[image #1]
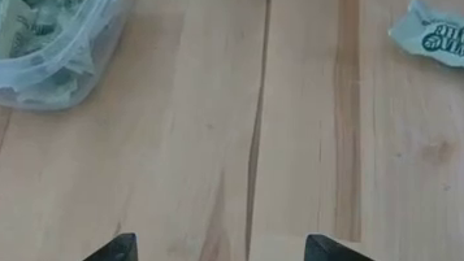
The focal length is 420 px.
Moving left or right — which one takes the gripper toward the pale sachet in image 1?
Right
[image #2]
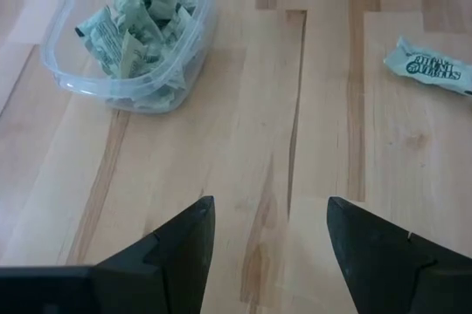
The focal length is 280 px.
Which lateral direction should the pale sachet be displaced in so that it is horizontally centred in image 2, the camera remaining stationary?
Left
